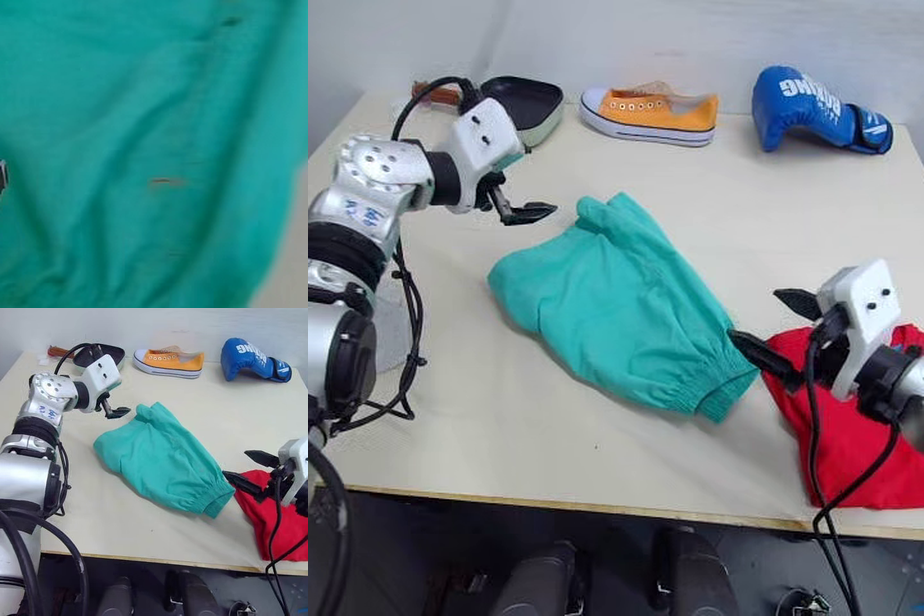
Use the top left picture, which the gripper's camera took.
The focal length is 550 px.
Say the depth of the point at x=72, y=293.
0.163 metres.
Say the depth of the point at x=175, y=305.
0.160 metres.
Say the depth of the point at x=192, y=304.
0.161 metres.
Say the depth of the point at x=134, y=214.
0.177 metres.
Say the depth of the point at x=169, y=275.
0.167 metres.
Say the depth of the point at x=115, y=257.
0.167 metres.
